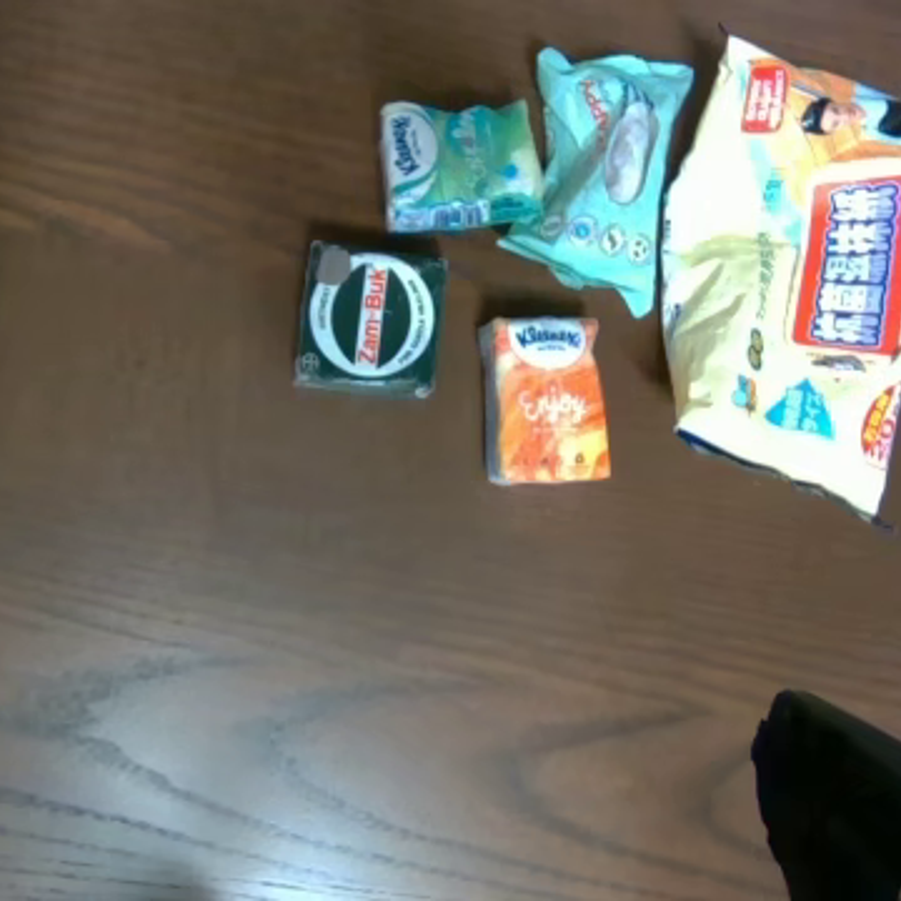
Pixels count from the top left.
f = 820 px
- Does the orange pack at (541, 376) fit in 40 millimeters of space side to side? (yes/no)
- no
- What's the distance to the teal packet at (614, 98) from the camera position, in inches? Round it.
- about 15 inches
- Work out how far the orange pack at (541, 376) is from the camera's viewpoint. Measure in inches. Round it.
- about 14 inches
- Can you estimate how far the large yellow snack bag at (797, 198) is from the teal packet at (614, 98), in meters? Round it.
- about 0.10 meters
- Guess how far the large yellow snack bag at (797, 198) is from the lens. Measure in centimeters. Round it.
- about 38 centimeters
